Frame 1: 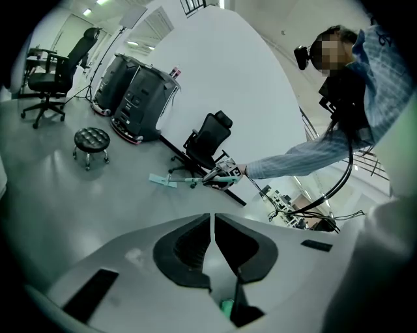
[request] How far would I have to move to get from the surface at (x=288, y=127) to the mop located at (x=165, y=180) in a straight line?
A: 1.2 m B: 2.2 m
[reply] B
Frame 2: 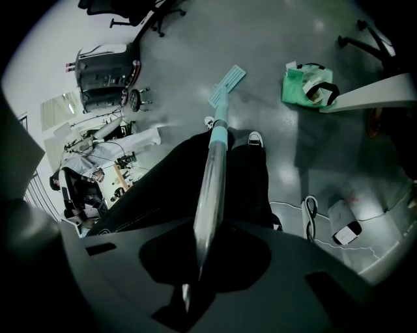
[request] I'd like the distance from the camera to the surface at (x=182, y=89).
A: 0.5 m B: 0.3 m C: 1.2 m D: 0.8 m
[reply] D
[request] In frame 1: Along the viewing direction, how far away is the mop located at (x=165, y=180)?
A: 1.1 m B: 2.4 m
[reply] A
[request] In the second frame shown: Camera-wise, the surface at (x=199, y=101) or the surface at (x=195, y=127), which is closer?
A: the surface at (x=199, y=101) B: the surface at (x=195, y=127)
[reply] A
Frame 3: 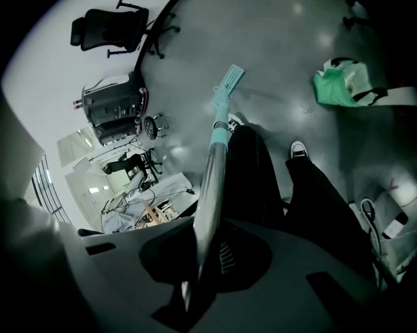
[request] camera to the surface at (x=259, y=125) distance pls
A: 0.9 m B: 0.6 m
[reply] B
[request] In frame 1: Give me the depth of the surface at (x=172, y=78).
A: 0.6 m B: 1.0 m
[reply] B
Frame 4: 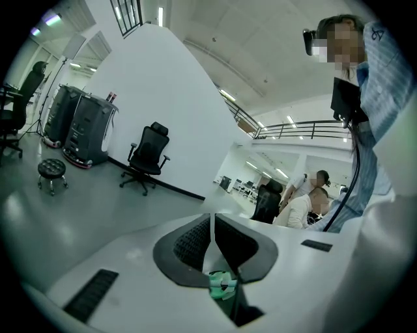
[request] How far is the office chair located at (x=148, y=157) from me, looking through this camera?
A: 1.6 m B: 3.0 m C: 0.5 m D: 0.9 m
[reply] A
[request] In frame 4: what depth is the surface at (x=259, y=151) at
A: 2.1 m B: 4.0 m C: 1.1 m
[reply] B
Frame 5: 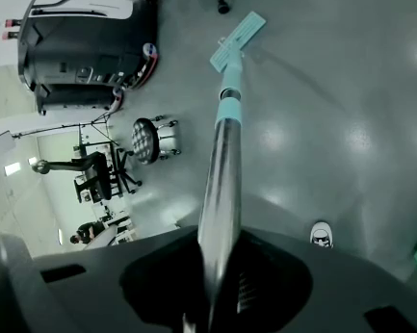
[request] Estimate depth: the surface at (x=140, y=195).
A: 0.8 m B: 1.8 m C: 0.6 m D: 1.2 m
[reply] B
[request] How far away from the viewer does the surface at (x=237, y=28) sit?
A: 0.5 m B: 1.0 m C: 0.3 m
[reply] A
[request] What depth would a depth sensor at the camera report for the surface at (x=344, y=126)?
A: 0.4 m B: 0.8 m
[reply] A
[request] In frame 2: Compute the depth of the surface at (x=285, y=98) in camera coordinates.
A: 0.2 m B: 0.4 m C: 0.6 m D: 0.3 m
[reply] B
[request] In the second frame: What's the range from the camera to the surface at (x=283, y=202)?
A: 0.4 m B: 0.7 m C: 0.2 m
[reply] B
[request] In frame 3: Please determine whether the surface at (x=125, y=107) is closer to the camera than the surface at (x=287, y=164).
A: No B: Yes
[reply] A
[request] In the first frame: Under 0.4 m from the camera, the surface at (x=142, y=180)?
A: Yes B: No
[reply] B
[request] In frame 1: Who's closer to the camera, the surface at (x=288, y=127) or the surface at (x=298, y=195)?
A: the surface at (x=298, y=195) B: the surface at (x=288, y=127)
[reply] B
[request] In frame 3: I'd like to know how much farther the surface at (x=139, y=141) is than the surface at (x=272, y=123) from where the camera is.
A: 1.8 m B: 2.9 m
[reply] A
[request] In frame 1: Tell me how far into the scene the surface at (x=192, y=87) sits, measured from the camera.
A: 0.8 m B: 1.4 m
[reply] B
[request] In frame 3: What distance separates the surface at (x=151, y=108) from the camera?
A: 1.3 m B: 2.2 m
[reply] A
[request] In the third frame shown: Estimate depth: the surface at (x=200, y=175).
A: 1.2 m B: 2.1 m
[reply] A
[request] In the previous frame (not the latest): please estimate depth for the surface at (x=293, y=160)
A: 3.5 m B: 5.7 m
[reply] A
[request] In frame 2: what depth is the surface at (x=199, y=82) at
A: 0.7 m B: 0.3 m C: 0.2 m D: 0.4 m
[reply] A
